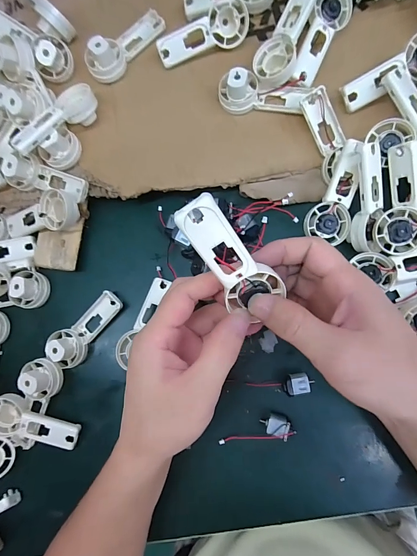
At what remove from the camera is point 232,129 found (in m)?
0.319

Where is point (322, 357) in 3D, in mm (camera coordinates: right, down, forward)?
(64, 45, 170)

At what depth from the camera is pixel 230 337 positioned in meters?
0.190

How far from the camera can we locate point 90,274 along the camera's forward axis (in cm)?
33.7

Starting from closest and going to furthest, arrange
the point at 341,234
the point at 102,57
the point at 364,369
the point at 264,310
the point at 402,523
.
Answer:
the point at 364,369
the point at 264,310
the point at 341,234
the point at 102,57
the point at 402,523

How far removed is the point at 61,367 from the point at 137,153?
0.759 ft

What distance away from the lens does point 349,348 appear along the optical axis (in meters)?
0.165

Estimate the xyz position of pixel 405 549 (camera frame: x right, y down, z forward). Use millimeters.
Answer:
(203, 280, 301)

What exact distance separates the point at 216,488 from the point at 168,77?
0.419 meters

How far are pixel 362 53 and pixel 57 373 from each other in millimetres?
443

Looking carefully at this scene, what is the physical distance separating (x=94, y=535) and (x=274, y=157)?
35.4 centimetres

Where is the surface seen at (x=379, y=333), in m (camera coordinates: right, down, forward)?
(0.093, 0.031, 0.165)

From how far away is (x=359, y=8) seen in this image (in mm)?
321

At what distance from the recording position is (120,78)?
1.113ft

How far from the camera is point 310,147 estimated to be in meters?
0.307

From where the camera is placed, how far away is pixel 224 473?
29.4 centimetres

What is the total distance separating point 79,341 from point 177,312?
171 mm

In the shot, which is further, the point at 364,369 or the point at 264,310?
the point at 264,310

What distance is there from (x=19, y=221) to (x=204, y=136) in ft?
0.702

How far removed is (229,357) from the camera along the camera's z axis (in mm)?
189

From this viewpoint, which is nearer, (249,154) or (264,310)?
(264,310)

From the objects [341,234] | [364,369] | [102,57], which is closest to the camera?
[364,369]

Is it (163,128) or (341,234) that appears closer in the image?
(341,234)
